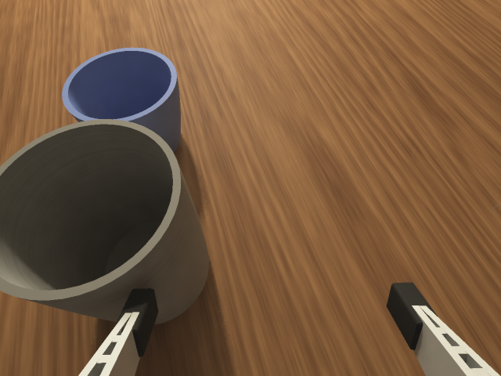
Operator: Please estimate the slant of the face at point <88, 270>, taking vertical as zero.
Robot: 3°.
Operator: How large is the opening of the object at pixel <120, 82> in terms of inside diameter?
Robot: 8.1 centimetres.
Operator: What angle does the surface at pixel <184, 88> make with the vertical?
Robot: 90°.
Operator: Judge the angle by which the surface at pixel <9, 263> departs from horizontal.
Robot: 90°.
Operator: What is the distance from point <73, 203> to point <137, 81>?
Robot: 14.6 centimetres.
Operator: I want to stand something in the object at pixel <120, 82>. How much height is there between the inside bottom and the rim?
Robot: 6.6 centimetres.
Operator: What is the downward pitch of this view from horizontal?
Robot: 59°.
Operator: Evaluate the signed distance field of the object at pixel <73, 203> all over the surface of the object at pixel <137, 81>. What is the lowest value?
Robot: 4.3 centimetres.
